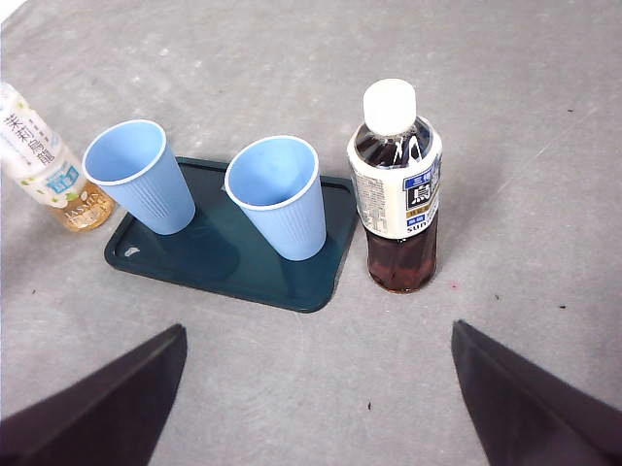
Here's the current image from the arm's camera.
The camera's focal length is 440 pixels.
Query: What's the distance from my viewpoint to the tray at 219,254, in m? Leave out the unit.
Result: 0.467
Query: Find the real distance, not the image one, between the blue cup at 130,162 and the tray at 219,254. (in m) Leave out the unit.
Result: 0.135
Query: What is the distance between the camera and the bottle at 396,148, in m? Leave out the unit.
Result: 0.271
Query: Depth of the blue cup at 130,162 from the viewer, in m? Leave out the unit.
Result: 0.466
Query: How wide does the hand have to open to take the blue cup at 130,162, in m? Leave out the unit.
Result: 0.073
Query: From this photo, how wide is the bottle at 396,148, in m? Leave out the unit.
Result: 0.059
